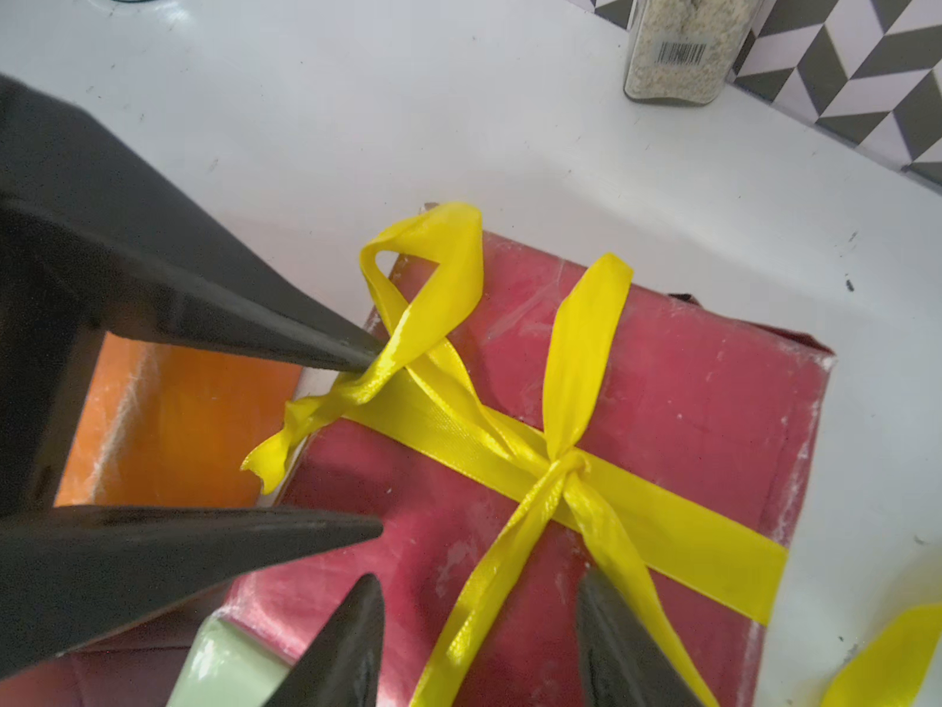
Cutting the print down the middle and keeping only the right piece, would you still have most of the pale spice jar?
[A] yes [B] no
Answer:
[A] yes
Is the strip of image to the left of the pale spice jar narrower than the strip to its right?
[A] no [B] yes
Answer:
[A] no
